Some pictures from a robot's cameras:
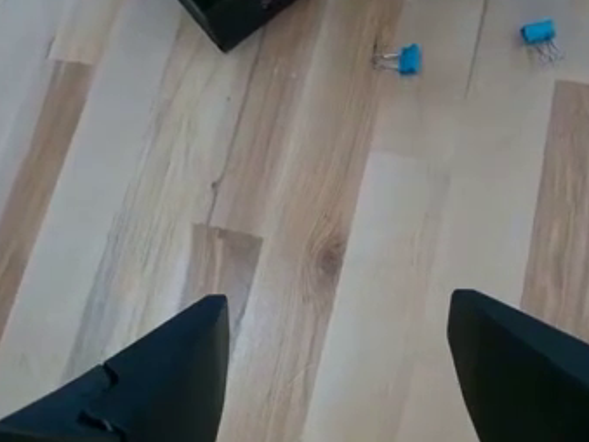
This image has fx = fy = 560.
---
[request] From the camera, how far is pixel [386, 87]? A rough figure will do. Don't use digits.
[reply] thirty-one centimetres
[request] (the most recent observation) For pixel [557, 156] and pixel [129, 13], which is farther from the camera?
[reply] pixel [129, 13]
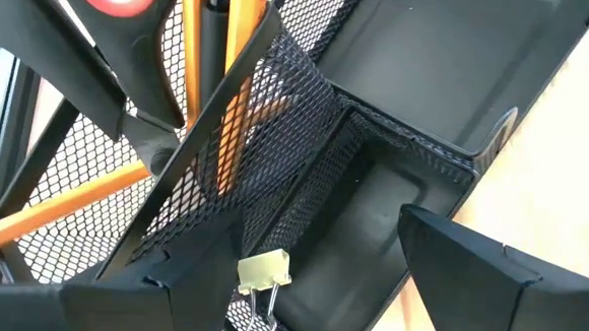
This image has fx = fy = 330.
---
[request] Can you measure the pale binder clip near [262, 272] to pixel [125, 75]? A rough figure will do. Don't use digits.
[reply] seven centimetres
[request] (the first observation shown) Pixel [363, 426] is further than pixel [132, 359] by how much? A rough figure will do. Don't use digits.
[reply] nineteen centimetres
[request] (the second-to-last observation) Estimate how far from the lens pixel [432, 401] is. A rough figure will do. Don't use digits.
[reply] twenty-six centimetres
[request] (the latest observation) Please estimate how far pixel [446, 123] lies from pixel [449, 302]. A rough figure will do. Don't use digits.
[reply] nine centimetres
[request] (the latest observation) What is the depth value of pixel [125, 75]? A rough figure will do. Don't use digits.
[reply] nine centimetres
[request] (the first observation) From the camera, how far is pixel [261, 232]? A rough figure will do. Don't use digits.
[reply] thirty centimetres
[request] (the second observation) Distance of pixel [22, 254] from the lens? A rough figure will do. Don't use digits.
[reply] eleven centimetres
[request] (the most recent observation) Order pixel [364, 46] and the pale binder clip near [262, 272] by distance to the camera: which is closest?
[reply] the pale binder clip near [262, 272]
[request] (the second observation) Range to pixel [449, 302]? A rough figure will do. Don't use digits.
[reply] eight centimetres
